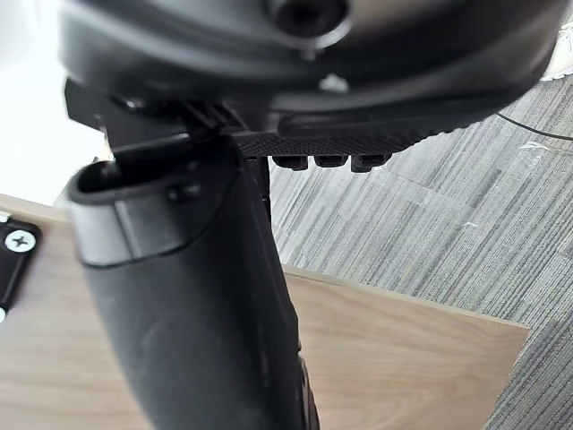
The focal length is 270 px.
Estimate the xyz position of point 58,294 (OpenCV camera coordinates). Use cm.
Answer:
(-9.9, 3.1, 11.4)

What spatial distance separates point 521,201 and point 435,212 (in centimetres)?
20.5

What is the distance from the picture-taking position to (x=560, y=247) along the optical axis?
57.5 centimetres

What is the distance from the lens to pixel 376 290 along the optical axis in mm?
232

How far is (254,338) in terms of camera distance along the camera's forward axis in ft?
0.171

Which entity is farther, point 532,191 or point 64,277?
point 532,191

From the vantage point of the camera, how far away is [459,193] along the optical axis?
0.774m

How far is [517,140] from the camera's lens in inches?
27.45

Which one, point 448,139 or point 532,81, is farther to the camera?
point 448,139

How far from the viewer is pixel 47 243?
109 mm

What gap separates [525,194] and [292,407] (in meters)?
0.824

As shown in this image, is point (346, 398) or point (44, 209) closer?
point (44, 209)

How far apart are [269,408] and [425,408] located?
0.418 meters

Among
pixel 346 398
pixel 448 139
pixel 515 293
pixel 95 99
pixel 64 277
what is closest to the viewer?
pixel 95 99

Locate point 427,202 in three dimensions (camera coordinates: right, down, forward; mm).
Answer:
(421, -55, 844)

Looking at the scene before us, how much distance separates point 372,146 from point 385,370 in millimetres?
275

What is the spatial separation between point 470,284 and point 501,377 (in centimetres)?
22.7

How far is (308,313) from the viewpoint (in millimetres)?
195

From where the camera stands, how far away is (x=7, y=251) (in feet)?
0.331

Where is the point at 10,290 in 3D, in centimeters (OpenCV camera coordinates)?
(-11.0, 2.7, 10.3)

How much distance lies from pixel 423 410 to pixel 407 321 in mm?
187

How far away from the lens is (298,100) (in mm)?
49

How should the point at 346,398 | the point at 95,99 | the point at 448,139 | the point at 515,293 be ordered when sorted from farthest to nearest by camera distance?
1. the point at 448,139
2. the point at 515,293
3. the point at 346,398
4. the point at 95,99
